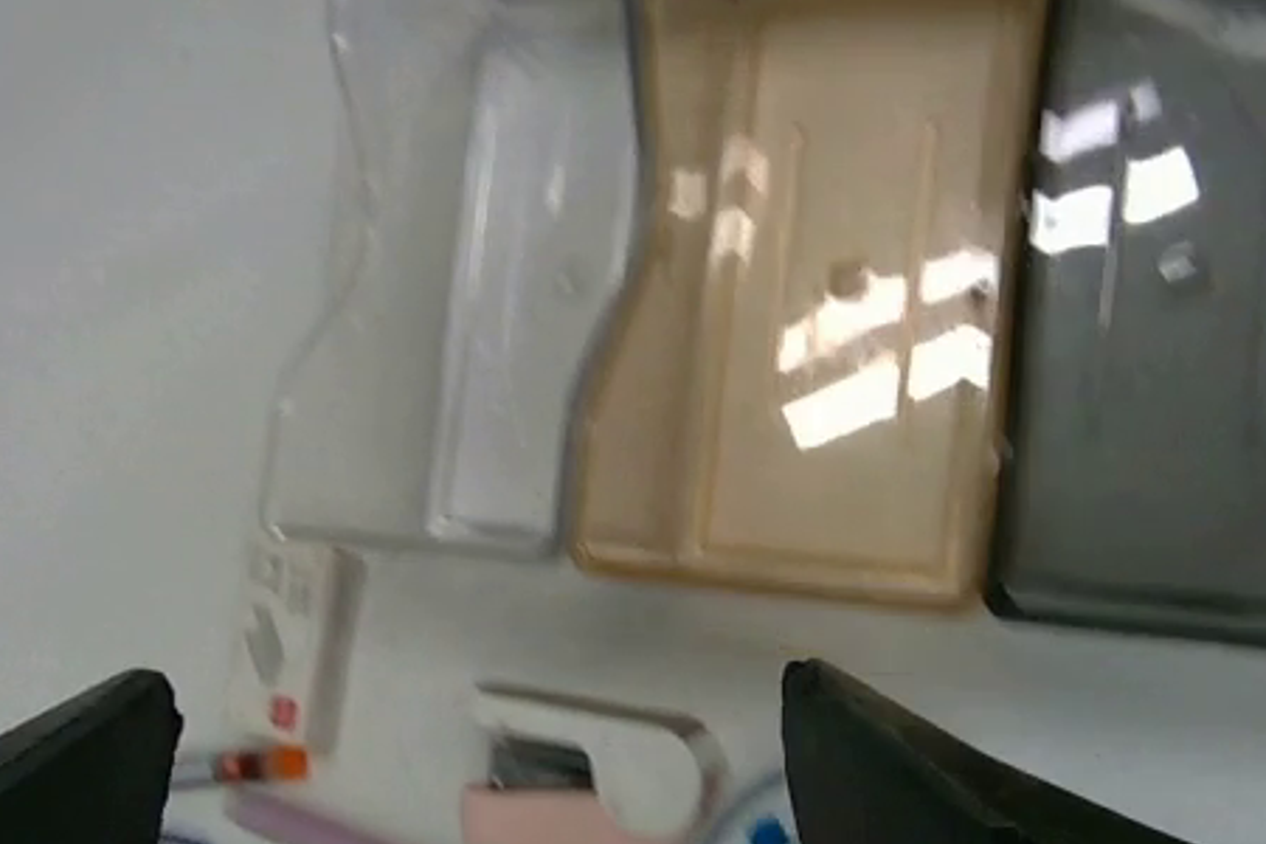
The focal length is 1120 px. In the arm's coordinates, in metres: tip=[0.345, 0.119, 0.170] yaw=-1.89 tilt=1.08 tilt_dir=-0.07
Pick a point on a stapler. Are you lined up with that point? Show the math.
Stapler: pixel (580, 777)
Spot straight below the gripper: (738, 696)
Gap right in the picture ~ -0.034 m
Gap up in the picture ~ -0.019 m
Picture right, in the arm's axes = (cos(yaw), sin(yaw)) = (cos(-1.89), sin(-1.89)) = (-0.314, -0.949)
Picture up, in the arm's axes = (-sin(yaw), cos(yaw)) = (0.949, -0.314)
Move = gap right * picture right + gap up * picture up = -0.034 * (-0.314, -0.949) + (-0.019) * (0.949, -0.314) = (-0.007, 0.038) m
Target = tip + move = (0.345, 0.119) + (-0.007, 0.038) = (0.338, 0.157) m
Length of the move = sqrt((-0.007)**2 + 0.038**2) = 0.039 m
Lined up (within 0.02 m)? 0.039 >= 0.02, so no
